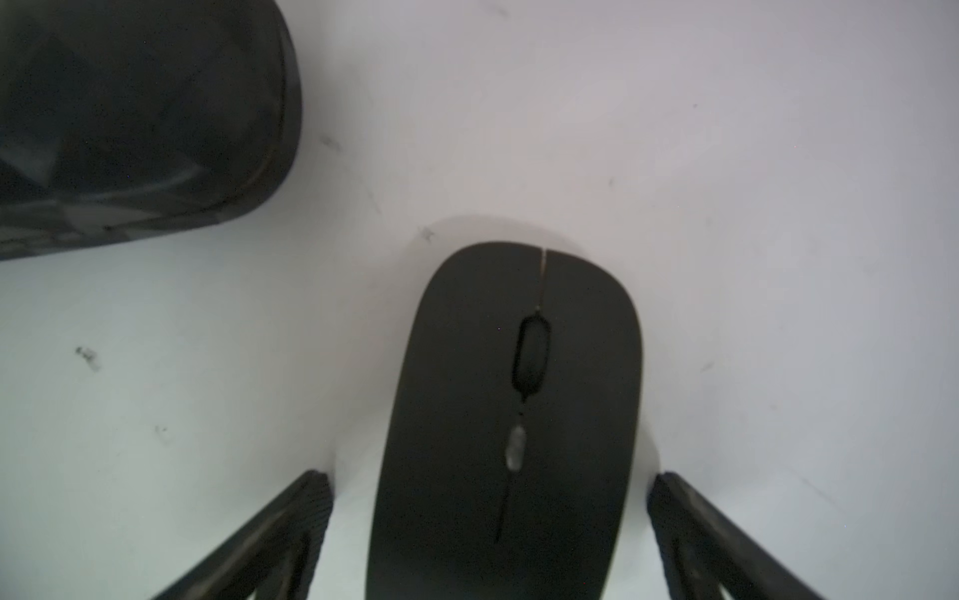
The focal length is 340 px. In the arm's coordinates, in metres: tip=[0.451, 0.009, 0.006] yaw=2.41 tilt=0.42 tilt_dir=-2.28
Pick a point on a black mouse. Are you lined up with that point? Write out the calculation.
Black mouse: at (507, 459)
Going straight down, the gripper lands at: (485, 490)
Offset right in the picture: about 0.005 m
Offset up in the picture: about 0.017 m
Picture right, in the arm's axes = (cos(yaw), sin(yaw)) = (cos(2.41), sin(2.41)) = (-0.744, 0.668)
Picture up, in the arm's axes = (-sin(yaw), cos(yaw)) = (-0.668, -0.744)
Move = offset right * picture right + offset up * picture up = 0.005 * (-0.744, 0.668) + 0.017 * (-0.668, -0.744) = (-0.015, -0.009) m
Goal = tip + move = (0.451, 0.009) + (-0.015, -0.009) = (0.436, 0.000) m
Length of the move = sqrt((-0.015)^2 + (-0.009)^2) = 0.017 m
Lined up (within 0.02 m)? 0.017 < 0.02, so yes
